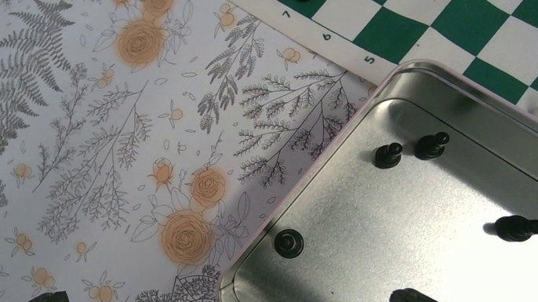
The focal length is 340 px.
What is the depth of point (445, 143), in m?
0.22
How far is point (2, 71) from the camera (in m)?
0.32
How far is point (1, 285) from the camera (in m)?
0.28
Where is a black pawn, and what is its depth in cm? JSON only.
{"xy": [430, 144], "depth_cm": 21.2}
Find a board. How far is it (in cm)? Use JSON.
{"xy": [486, 36], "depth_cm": 22.9}
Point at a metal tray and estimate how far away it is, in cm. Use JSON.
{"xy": [394, 227], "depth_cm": 22.1}
